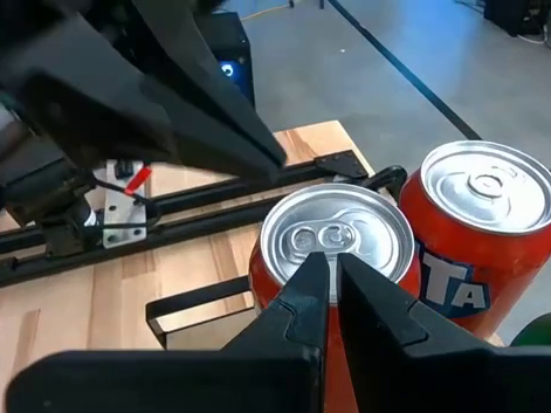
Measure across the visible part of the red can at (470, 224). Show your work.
True span ≈ 6.0 cm
Edges: (410, 180), (536, 273)
Apparent span = sqrt((536 - 410)^2 + (273 - 180)^2) = 157 px
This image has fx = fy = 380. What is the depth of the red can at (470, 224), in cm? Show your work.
Depth = focal length * true span / apparent span = 380 * 6.0 / 157 = 14.5 cm
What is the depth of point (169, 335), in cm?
23.6
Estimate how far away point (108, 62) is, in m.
0.12
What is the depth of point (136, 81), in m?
0.12
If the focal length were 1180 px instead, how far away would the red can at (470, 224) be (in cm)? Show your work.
Depth = focal length * true span / apparent span = 1180 * 6.0 / 157 = 45.1 cm
